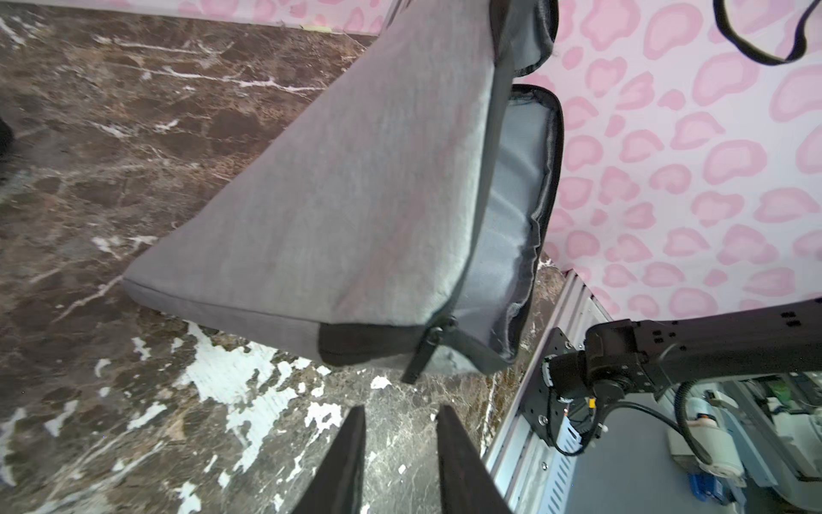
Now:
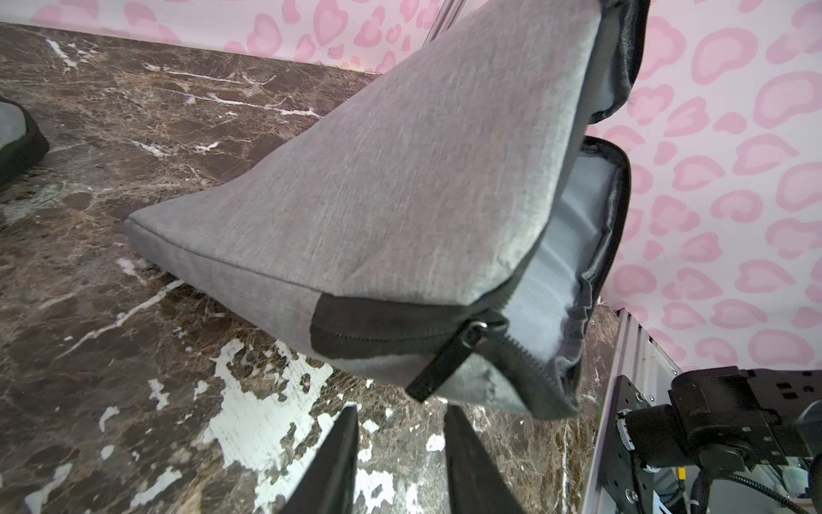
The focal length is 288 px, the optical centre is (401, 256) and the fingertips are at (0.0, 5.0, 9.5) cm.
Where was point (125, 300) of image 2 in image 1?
[104, 274]
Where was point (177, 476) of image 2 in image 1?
[162, 408]
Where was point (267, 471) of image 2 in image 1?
[236, 404]
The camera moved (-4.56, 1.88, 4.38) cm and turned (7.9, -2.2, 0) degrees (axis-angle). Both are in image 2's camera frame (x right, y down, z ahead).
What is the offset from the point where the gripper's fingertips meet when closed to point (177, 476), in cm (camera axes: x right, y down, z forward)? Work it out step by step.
Same point in image 1: (162, 408)
Lens distortion: small
Corrected for the turn = (162, 408) rotated by (-7.9, 2.2, 0) degrees = (161, 457)
Disparity in y = 457 - 476 = -19 px
Pixels from centre = 457 - 256 = 201 px
Depth = (focal length * move down - pixels from centre * move ahead) / disparity = (288 * 1.88 - 201 * 4.38) / (-19) = (541.44 - 880.38) / (-19) = -338.94 / (-19) = 17.8 cm
Right of the camera ~ -13.9 cm
Down from the camera ~ 12.8 cm
From the fingertips = (right, down, depth) - fingertips = (-13.9, 12.8, 17.8) - (0.0, 5.0, 9.5) = (-13.9, 7.8, 8.3) cm
Between the fingers? no
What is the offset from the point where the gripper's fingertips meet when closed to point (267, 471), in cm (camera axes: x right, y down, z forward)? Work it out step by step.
Same point in image 1: (236, 404)
Lens distortion: small
Corrected for the turn = (236, 404) rotated by (-7.9, 2.2, 0) degrees = (237, 454)
Disparity in x = 237 - 267 = -30 px
Pixels from centre = 237 - 401 = -164 px
Depth = (focal length * move right - pixels from centre * move ahead) / disparity = (288 * (-4.56) - (-164) * 4.38) / (-30) = (-1313.28 - (-718.32)) / (-30) = -594.96 / (-30) = 19.8 cm
Right of the camera ~ -9.2 cm
Down from the camera ~ 13.9 cm
From the fingertips = (right, down, depth) - fingertips = (-9.2, 13.9, 19.8) - (0.0, 5.0, 9.5) = (-9.2, 8.9, 10.3) cm
Between the fingers? no
